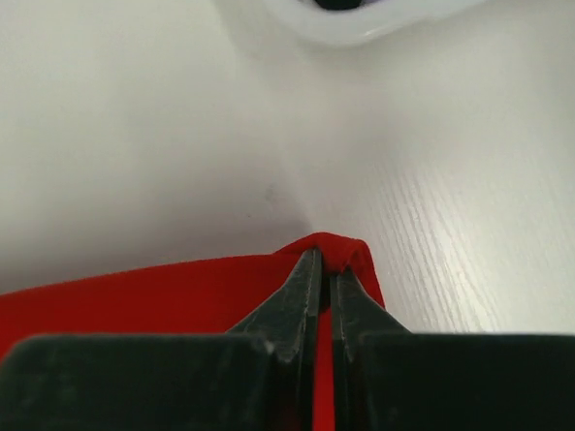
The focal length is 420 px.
For pixel x=286, y=291 and pixel x=126, y=48, whose distance to the camera is larger?
Pixel x=126, y=48.
Find the distance between pixel x=116, y=188 and the camera.
11.9 inches.
How far does pixel x=375, y=230 lie from the point of view of this shot?
11.1 inches.
